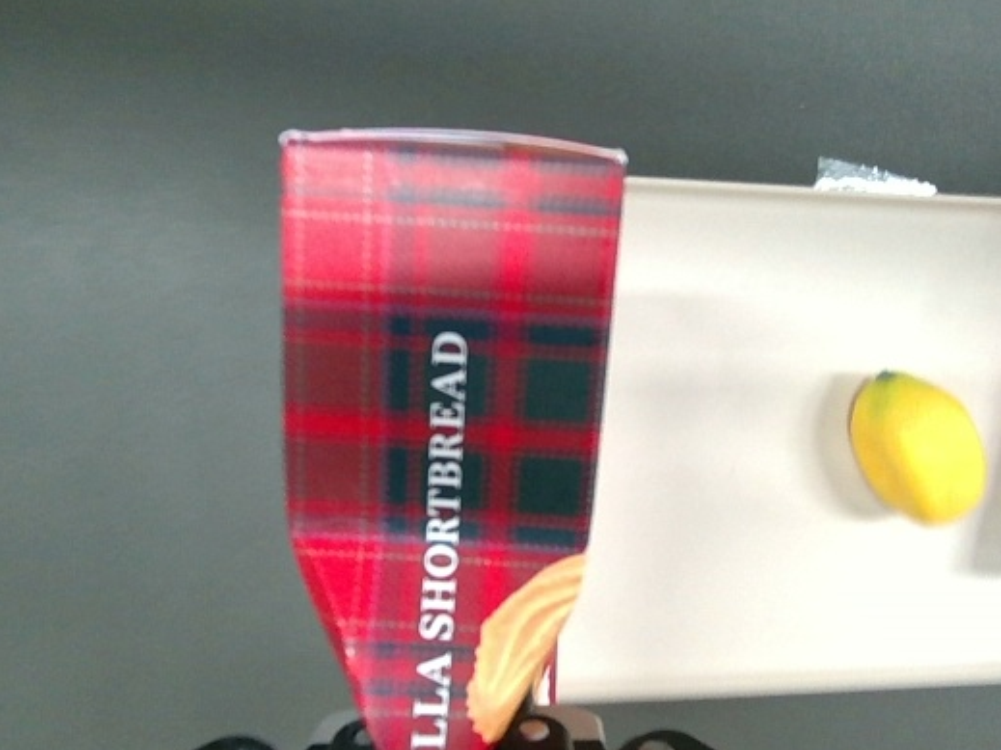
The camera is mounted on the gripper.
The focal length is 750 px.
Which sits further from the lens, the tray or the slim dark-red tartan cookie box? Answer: The tray.
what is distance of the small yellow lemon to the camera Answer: 35.2 cm.
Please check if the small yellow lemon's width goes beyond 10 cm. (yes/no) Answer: No.
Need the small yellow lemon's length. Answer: 8.0 cm.
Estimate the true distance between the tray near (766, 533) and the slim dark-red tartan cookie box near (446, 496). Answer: 34.2 cm.
